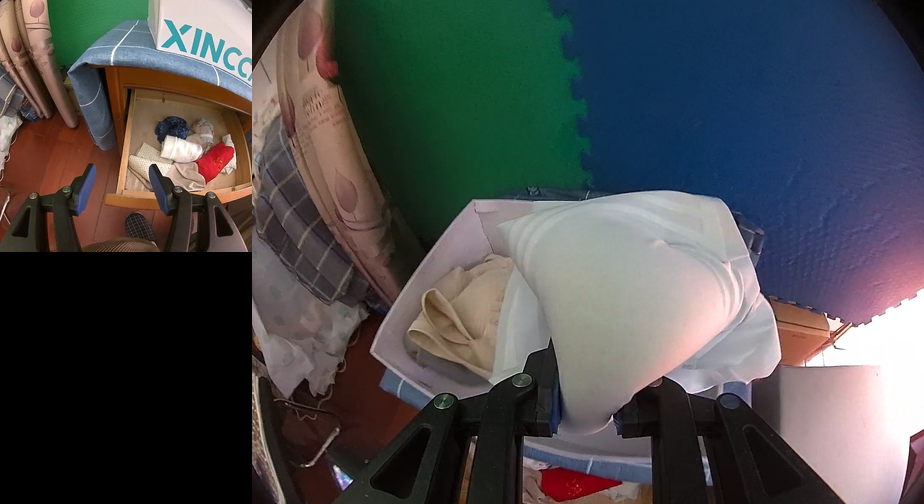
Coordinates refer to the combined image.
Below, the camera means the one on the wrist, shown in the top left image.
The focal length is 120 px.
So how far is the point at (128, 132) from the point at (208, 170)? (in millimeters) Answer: 207
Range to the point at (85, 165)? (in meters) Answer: 0.529
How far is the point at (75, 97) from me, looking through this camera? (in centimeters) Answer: 55.9
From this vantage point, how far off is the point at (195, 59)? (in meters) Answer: 0.117
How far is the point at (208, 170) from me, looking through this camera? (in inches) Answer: 8.3
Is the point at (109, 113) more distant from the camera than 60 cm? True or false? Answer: false
